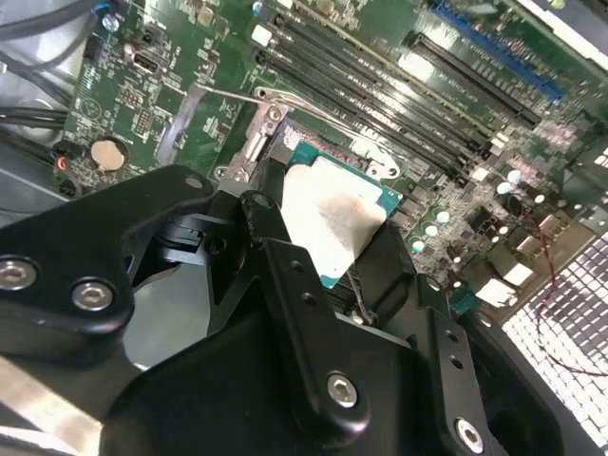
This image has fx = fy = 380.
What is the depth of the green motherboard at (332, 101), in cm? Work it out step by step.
Actual size ≈ 29.8 cm
Edge pixels: (89, 39), (569, 163)
Size in the image = √((569 − 89)² + (163 − 39)²) = 496 px
Distance from the camera = focal length × actual size ÷ size in the image = 380 × 29.8 ÷ 496 = 22.8 cm
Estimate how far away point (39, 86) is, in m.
0.23
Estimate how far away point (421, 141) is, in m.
0.23
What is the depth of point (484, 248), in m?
0.27
